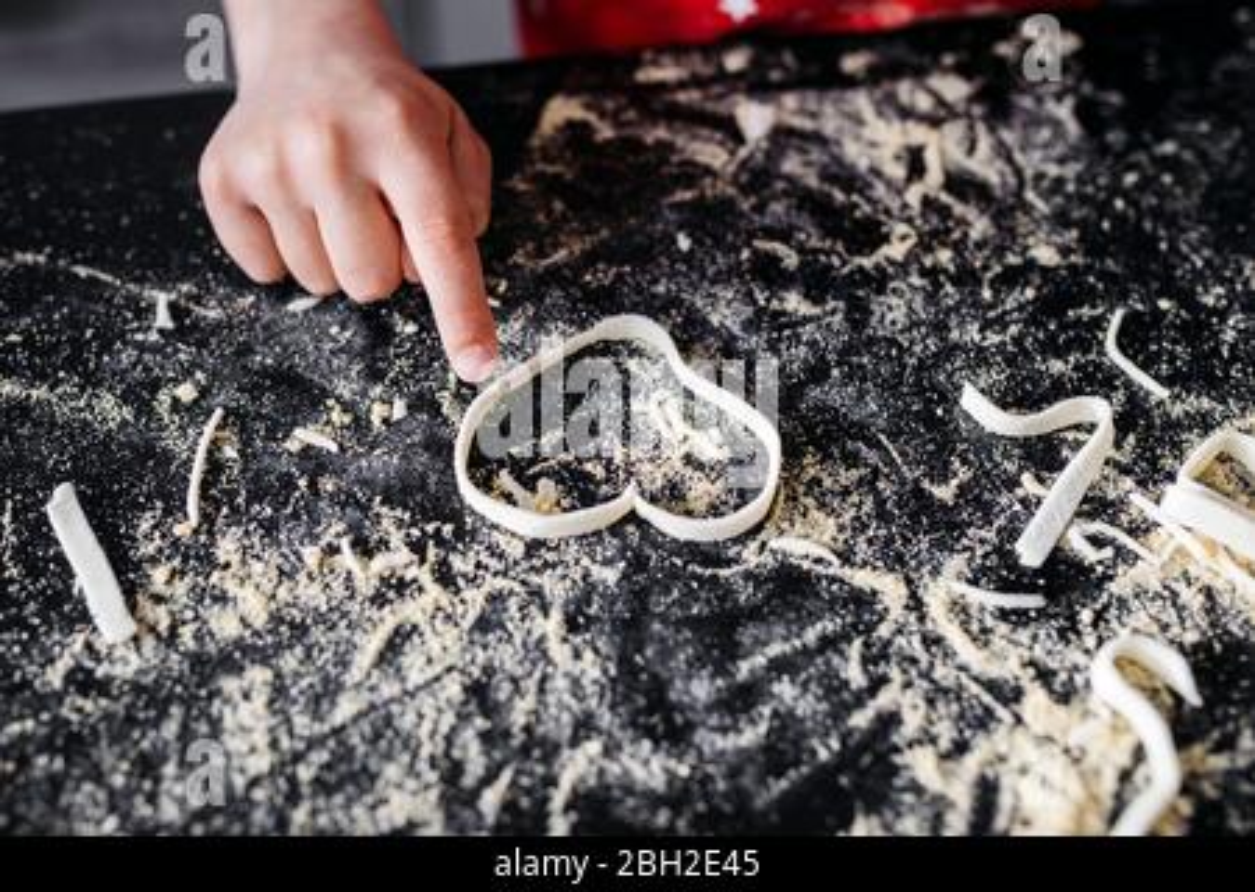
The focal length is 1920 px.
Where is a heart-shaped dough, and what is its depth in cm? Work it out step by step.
Pixel: (631, 491)
Opposite edges: (458, 441), (779, 452)
Size in pixels = √((779 - 458)² + (452 - 441)²) = 321 px
Actual size ≈ 7.5 cm
Distance from the camera = focal length × actual size / size in pixels = 1920 × 7.5 / 321 = 44.9 cm
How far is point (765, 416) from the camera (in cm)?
47.6
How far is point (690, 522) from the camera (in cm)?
44.6
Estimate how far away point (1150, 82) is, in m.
0.582
